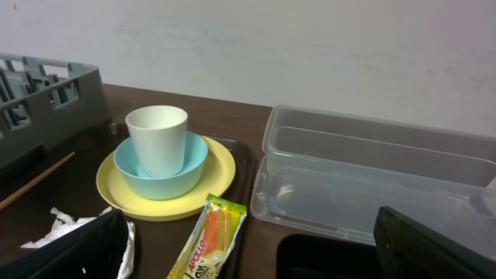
- When the snack wrapper is moved to the black tray at (x=66, y=191), does it go right or left in the photo?
(A) right (B) left
- B
- The black tray at (x=66, y=191) is where the small white cup has to end up. Which way does it move, left or right?
(A) left (B) right
- A
- In the photo, does the black tray at (x=66, y=191) lie right or left of the light blue dish at (x=167, y=188)?
(A) left (B) right
- A
- The round yellow plate at (x=171, y=209) left of the hand?
(A) Yes (B) No
- A
- Select up or down. In the frame, which way is the small white cup from the snack wrapper?
(A) up (B) down
- A
